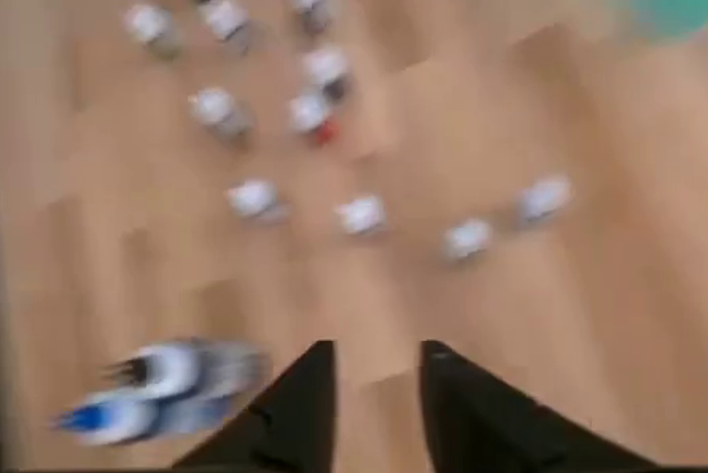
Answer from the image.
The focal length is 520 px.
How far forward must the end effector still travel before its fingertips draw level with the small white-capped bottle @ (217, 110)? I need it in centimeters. 27.0 centimeters
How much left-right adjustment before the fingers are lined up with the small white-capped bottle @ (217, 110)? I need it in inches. left by 3.4 inches
